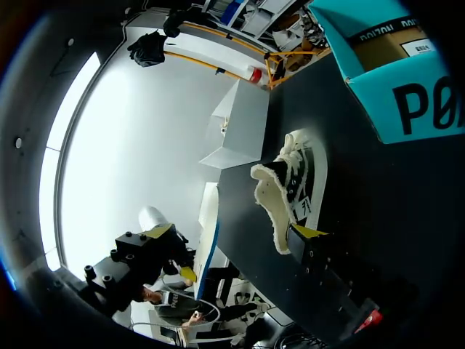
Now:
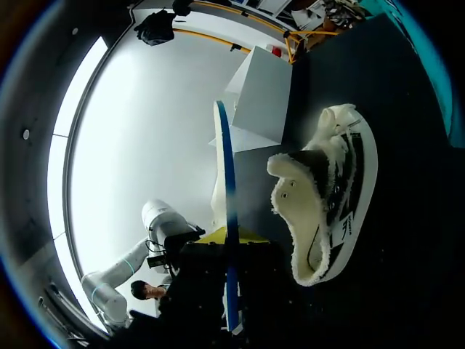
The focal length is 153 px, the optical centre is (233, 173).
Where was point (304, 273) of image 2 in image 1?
[284, 246]
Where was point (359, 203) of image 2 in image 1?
[313, 190]
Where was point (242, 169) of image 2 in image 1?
[229, 183]
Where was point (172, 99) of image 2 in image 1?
[160, 120]
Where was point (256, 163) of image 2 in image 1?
[239, 177]
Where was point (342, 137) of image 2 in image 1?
[298, 151]
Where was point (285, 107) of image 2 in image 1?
[263, 130]
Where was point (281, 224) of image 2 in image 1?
[264, 220]
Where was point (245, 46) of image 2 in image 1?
[228, 69]
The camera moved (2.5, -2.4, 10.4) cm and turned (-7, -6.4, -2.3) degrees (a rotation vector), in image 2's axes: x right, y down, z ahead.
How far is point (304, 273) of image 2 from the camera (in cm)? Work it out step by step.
Same point in image 1: (284, 246)
Lens distortion: too large to triangulate
Depth ≈ 16.6 cm
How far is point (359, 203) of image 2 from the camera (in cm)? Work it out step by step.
Same point in image 1: (313, 190)
Lens distortion: too large to triangulate
Depth ≈ 12.8 cm
